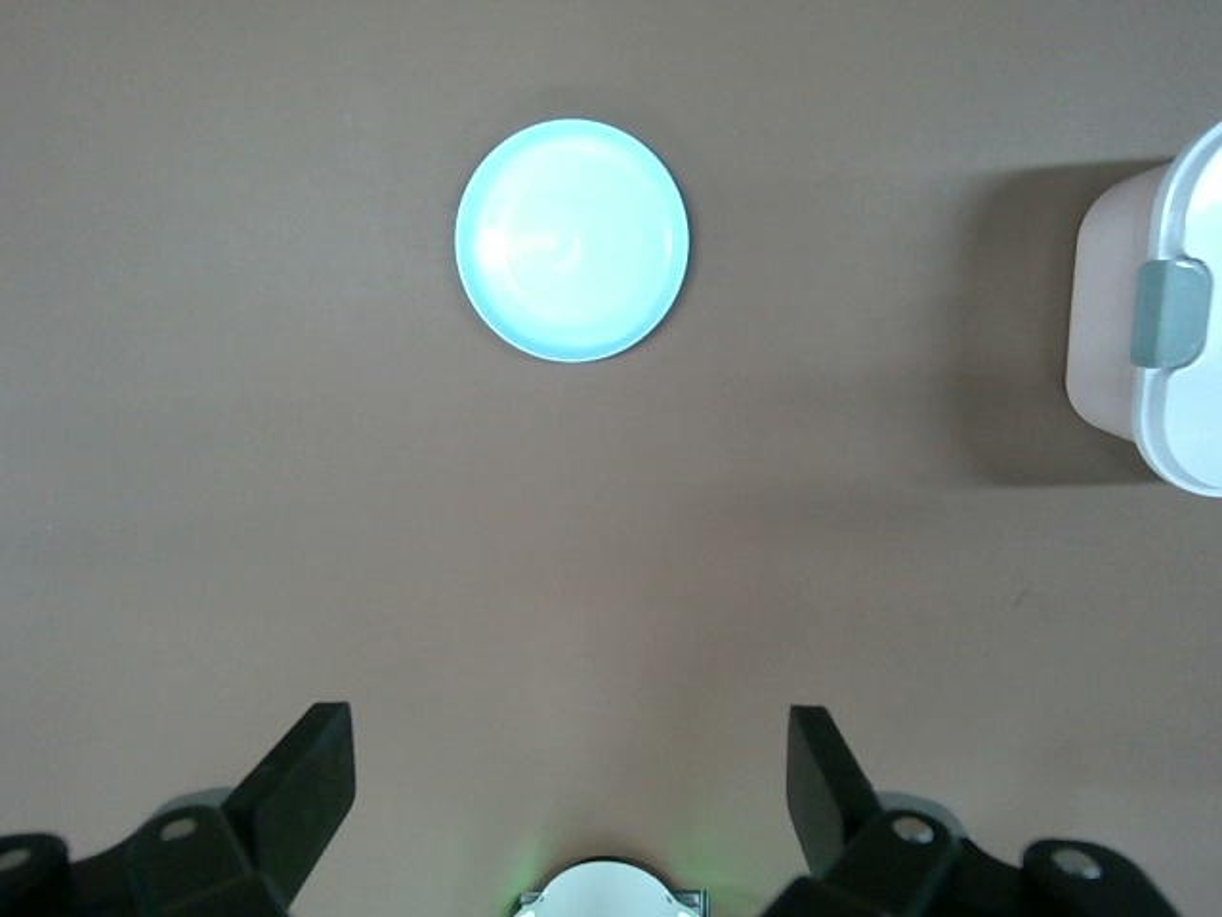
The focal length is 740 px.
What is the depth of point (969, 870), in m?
0.100
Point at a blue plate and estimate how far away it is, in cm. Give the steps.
Pixel: (569, 234)
Endpoints: (571, 121), (571, 362)
Apparent size = 362 - 121 = 241 px
True size ≈ 18.5 cm
Distance from the camera = focal length * true size / apparent size = 740 * 18.5 / 241 = 56.8 cm
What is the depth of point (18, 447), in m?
0.661
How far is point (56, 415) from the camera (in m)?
0.652
